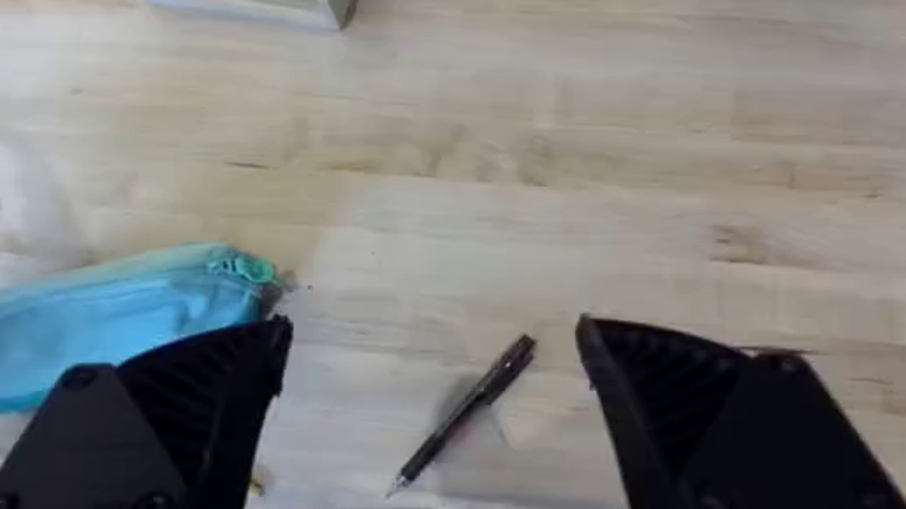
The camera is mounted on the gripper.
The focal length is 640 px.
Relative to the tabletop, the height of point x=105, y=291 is 7.9 cm.
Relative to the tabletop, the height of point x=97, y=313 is 6.7 cm.
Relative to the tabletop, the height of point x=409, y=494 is 0.0 cm.
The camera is 45.9 cm above the tabletop.
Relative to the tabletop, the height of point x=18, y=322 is 7.8 cm.
